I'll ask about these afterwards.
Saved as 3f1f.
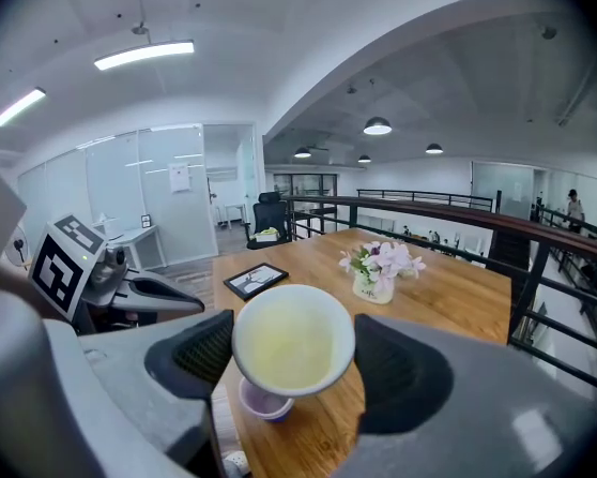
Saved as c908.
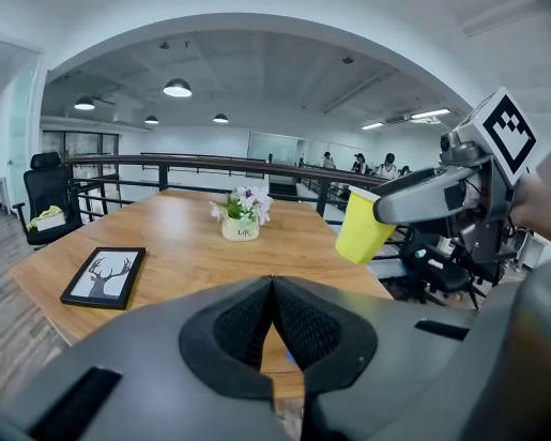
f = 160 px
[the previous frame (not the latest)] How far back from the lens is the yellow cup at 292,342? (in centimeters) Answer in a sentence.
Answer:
I'd say 8.6 cm.
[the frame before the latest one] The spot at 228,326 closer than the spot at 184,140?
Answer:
Yes.
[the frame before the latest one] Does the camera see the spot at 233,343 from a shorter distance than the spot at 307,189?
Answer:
Yes.
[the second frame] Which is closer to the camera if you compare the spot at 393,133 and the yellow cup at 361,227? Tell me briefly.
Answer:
Should be the yellow cup at 361,227.
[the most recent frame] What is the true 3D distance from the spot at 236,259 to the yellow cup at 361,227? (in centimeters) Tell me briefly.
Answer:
36.0 cm or so.
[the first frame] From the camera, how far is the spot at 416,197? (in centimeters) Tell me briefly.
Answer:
About 500.7 cm.
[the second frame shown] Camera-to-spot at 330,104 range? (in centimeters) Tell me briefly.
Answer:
488.8 cm from the camera.
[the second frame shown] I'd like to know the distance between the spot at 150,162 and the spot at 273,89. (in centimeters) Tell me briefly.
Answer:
Roughly 516.9 cm.
